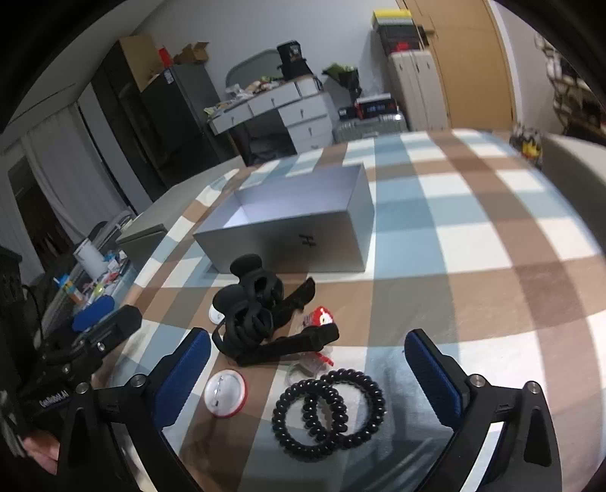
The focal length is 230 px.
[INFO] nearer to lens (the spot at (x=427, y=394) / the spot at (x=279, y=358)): The spot at (x=427, y=394).
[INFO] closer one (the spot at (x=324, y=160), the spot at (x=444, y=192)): The spot at (x=444, y=192).
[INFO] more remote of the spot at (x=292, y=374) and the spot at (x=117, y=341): The spot at (x=292, y=374).
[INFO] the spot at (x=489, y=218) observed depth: 0.190 m.
